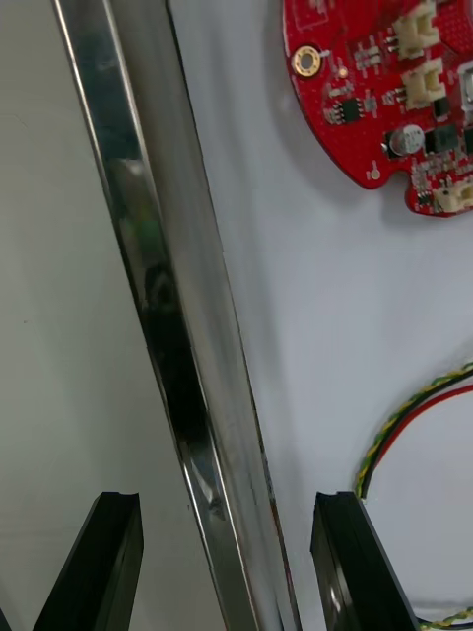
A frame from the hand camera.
The round red circuit board at column 384, row 88 sits ninety-one millimetres from the camera.
As for pixel column 43, row 368 and the metal tray at column 167, row 297, the farther away is pixel column 43, row 368.
As the crow flies, the round red circuit board at column 384, row 88 to the metal tray at column 167, row 297 is seventy-two millimetres.
The distance from the camera to pixel column 265, row 586 is one hundred thirty millimetres.
The picture puts pixel column 455, row 309 at a depth of one hundred twenty-one millimetres.
Judging by eye, pixel column 123, row 339 is one hundred thirty-one millimetres from the camera.
